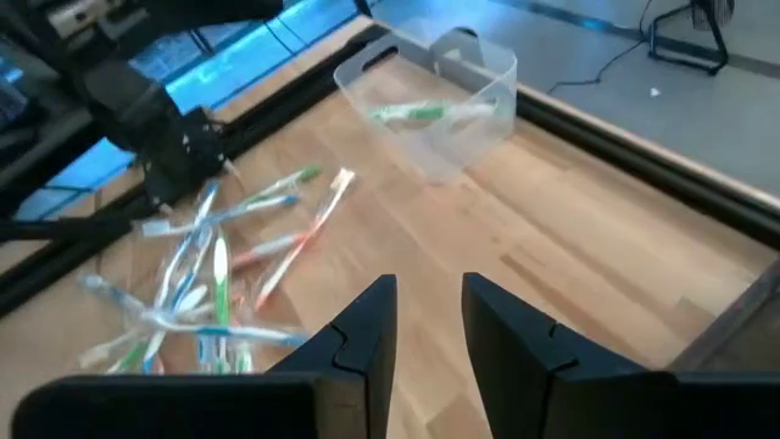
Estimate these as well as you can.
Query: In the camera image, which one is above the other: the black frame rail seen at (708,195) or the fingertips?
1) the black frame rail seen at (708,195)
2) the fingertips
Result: 1
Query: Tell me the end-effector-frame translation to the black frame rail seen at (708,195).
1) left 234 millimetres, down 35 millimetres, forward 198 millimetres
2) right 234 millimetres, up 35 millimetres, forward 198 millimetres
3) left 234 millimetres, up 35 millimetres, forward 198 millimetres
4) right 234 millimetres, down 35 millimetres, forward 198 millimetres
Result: 4
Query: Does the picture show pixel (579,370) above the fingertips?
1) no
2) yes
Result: 1
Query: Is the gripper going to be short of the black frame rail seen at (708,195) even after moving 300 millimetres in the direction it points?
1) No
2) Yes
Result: 1
